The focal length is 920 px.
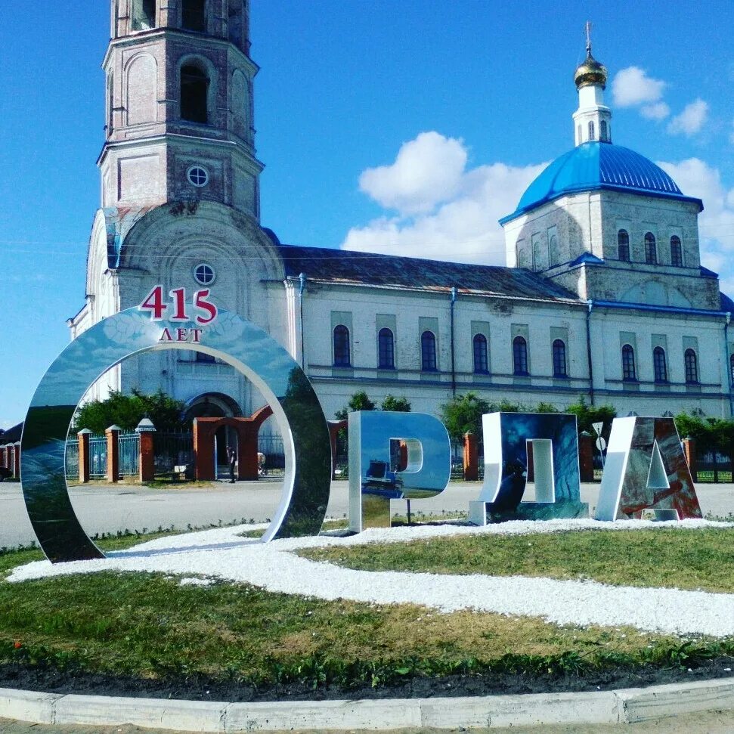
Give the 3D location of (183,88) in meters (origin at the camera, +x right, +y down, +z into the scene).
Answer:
(-7.14, -10.81, 35.78)

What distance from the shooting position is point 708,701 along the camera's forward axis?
4.73 m

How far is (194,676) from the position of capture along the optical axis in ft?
17.1

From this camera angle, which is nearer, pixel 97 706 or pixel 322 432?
pixel 97 706

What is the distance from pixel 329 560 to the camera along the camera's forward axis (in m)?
9.74

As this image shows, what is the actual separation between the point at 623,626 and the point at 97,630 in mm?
3669

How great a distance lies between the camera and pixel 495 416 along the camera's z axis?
13.5m

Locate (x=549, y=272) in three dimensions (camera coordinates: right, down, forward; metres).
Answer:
(9.33, -4.82, 46.97)

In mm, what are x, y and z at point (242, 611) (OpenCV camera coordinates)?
(-965, 1888, 7121)

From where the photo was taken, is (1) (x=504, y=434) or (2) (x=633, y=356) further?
(2) (x=633, y=356)

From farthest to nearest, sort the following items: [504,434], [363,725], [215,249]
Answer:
1. [215,249]
2. [504,434]
3. [363,725]

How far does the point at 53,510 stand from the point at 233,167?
27294mm

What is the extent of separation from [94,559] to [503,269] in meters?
38.6

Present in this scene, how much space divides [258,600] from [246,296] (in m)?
29.2

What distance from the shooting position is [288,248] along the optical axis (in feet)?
128

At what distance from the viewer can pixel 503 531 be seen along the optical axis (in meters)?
12.3

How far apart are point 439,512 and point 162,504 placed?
6.28 m

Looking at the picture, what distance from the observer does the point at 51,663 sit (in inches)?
218

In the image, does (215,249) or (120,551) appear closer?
(120,551)

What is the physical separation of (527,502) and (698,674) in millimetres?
8464

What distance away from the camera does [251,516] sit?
16.8 metres

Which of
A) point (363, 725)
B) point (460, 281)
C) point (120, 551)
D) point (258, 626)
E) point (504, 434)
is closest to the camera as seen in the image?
point (363, 725)

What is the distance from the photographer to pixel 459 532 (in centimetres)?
1207
